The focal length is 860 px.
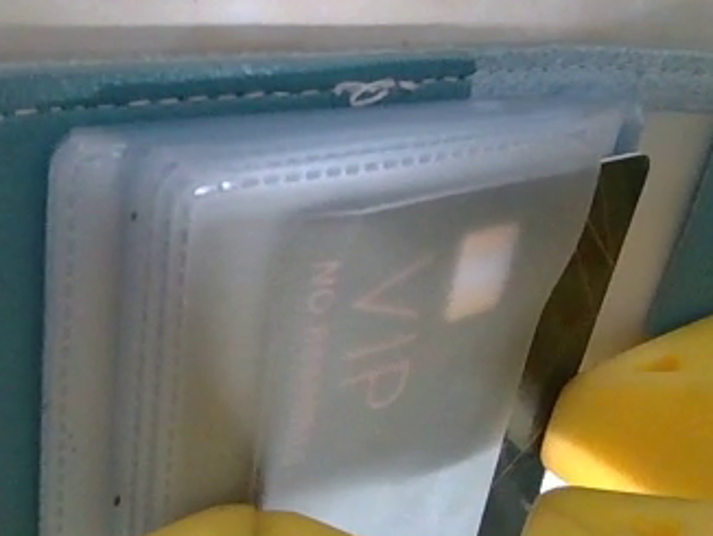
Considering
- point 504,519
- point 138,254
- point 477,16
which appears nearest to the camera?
point 138,254

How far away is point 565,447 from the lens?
12.3cm

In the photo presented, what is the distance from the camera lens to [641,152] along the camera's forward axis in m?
0.11

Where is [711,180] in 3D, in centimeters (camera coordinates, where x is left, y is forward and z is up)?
(-4.7, 12.0, 1.2)

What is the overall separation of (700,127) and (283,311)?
66 mm

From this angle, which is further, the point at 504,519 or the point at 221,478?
the point at 504,519

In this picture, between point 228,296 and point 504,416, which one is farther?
point 504,416

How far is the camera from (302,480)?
9.4cm

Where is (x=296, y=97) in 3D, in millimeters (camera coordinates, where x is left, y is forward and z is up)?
(6, 84, 17)

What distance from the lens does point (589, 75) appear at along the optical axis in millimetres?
104

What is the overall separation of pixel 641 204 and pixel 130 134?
0.232ft

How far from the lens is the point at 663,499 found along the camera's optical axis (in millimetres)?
96

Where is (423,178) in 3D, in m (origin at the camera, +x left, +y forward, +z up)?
(-0.006, 0.085, 0.009)

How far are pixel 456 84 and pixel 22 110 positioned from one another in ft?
0.16

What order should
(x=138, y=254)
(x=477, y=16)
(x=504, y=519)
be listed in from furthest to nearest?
(x=504, y=519) → (x=477, y=16) → (x=138, y=254)

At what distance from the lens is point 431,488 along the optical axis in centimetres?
11.0

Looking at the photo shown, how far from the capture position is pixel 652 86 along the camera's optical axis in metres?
0.11

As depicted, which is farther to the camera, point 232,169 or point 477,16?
point 477,16

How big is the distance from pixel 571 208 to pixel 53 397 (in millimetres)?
62

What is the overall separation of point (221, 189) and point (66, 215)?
13 millimetres

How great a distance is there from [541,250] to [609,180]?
0.01 m

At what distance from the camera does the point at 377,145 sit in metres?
0.08

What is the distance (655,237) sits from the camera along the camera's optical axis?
12.0 centimetres
